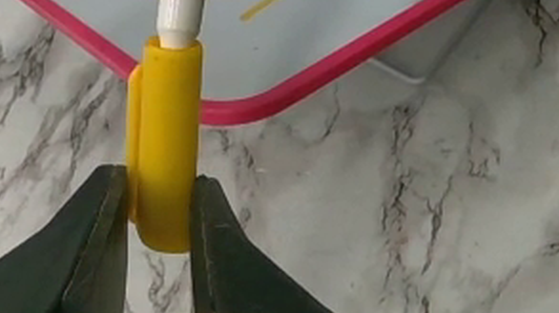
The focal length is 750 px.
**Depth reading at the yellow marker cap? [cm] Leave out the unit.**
13.4

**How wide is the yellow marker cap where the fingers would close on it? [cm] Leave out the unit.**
1.4

